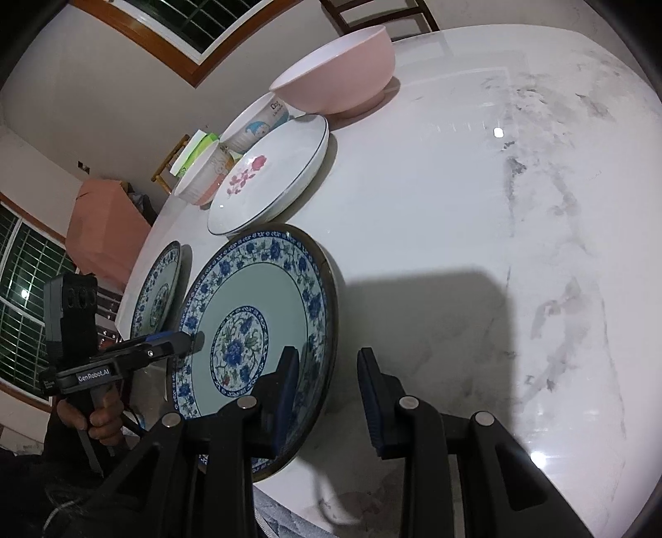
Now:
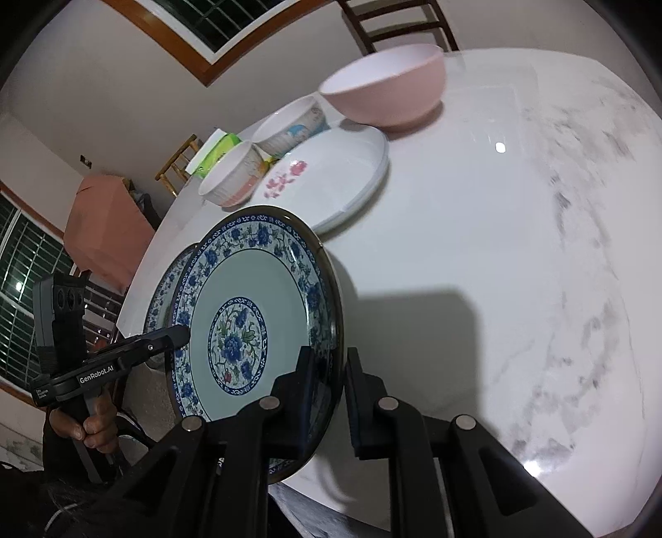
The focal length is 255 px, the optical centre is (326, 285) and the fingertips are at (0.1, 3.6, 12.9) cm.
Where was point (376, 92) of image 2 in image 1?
[313, 81]
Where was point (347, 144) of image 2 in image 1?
[297, 135]
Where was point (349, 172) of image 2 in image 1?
[297, 161]
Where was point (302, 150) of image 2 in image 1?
[260, 146]
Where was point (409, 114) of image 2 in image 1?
[357, 99]
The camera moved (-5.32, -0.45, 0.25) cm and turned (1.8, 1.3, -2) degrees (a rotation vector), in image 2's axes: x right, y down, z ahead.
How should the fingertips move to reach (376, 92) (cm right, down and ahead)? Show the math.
In image 1: (313, 81)
Lens distortion: too large to triangulate
Estimated depth ≈ 17.6 cm
Right of the camera ≈ 4.4 cm
Down from the camera ≈ -17.4 cm
From the fingertips = (right, down, depth) - fingertips = (4.4, -17.4, 17.6) - (0.1, 3.6, 12.9) = (4.3, -21.0, 4.7) cm
Between the fingers? no
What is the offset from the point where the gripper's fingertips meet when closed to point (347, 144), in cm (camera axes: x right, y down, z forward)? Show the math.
In image 1: (297, 135)
Lens distortion: too large to triangulate
Estimated depth ≈ 25.9 cm
Right of the camera ≈ 2.4 cm
Down from the camera ≈ -16.2 cm
From the fingertips = (right, down, depth) - fingertips = (2.4, -16.2, 25.9) - (0.1, 3.6, 12.9) = (2.3, -19.8, 13.0) cm
Between the fingers? no
